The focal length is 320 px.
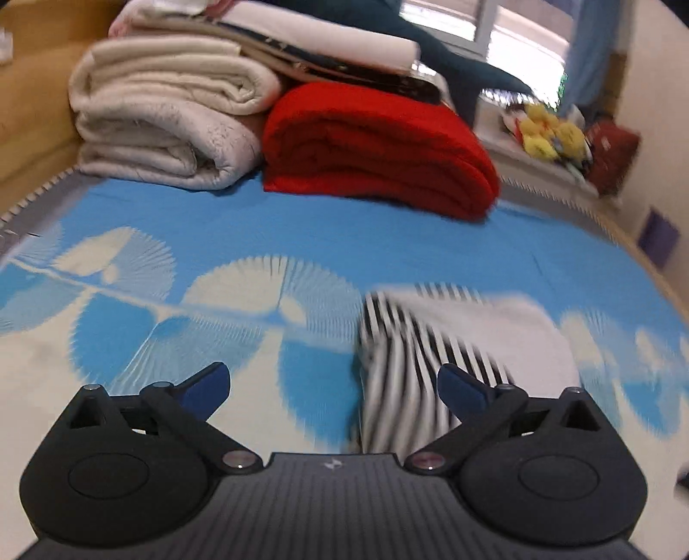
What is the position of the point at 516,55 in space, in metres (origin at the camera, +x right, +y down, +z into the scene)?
(1.170, -1.502, 1.408)

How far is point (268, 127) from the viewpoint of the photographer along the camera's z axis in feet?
2.021

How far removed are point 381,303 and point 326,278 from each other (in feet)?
0.470

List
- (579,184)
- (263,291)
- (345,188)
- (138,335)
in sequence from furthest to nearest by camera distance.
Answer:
(579,184) > (345,188) > (263,291) > (138,335)

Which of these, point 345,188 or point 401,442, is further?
point 345,188

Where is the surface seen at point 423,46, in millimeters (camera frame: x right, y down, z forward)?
(233, -638, 646)

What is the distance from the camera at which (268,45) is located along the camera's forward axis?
0.568 metres

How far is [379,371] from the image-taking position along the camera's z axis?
273 mm

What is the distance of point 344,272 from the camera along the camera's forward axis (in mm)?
514

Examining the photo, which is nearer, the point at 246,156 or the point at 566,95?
the point at 246,156

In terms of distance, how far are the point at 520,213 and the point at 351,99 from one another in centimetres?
64.2

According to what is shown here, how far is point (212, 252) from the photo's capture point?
499 mm

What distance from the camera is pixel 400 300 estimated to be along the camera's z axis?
374mm

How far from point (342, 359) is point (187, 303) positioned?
22.1 centimetres

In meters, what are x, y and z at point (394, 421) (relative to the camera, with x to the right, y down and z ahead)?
(0.047, 0.106, 0.237)

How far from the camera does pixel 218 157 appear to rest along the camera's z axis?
59.7cm

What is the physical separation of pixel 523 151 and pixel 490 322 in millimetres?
1150

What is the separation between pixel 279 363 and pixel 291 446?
10.4 cm

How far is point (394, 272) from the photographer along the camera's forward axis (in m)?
0.536

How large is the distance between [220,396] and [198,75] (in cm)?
74.9

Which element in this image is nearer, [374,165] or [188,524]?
[188,524]

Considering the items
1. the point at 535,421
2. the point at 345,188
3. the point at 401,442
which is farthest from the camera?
the point at 345,188

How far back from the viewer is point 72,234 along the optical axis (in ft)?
1.537
